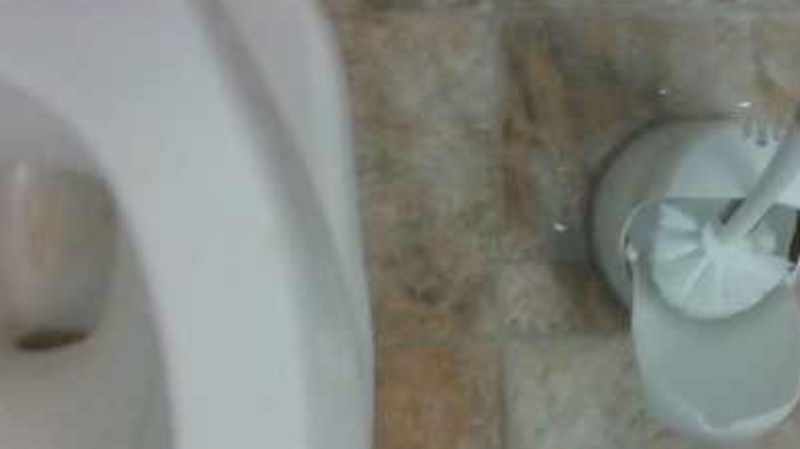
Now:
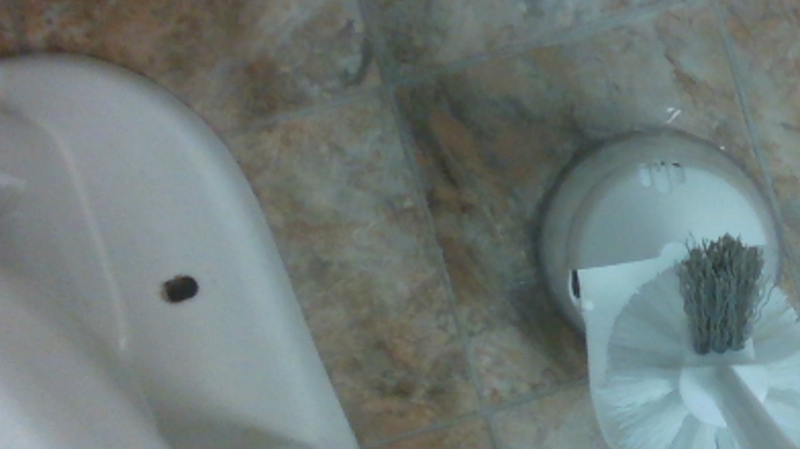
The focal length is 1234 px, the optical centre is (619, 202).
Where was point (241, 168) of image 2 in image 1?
[345, 51]
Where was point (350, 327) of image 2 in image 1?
[403, 222]
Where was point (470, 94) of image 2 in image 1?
[570, 42]
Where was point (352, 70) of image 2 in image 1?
out of view
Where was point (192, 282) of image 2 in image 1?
hidden
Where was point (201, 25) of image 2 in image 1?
out of view
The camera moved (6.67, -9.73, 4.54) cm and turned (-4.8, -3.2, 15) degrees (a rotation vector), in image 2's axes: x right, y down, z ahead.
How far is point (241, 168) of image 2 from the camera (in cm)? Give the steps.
In image 1: (345, 51)
Lens distortion: small
With the camera's turn undone = (345, 51) rotated by (4.8, 3.2, -15) degrees = (370, 16)
Shift in y = 16 - 168 = -152 px
Pixels from centre = 16 - 202 = -186 px
Depth = (focal length * move down - pixels from centre * move ahead) / shift = (1234 * (-9.73) - (-186) * 4.54) / (-152) = (-12006.82 - (-844.44)) / (-152) = -11162.38 / (-152) = 73.4 cm
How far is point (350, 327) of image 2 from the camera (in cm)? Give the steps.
In image 1: (403, 222)
Lens distortion: small
With the camera's turn undone = (403, 222) rotated by (4.8, 3.2, -15) degrees = (472, 166)
Shift in y = 166 - 327 = -161 px
Pixels from centre = 166 - 202 = -36 px
Depth = (focal length * move down - pixels from centre * move ahead) / shift = (1234 * (-9.73) - (-36) * 4.54) / (-161) = (-12006.82 - (-163.44)) / (-161) = -11843.38 / (-161) = 73.6 cm
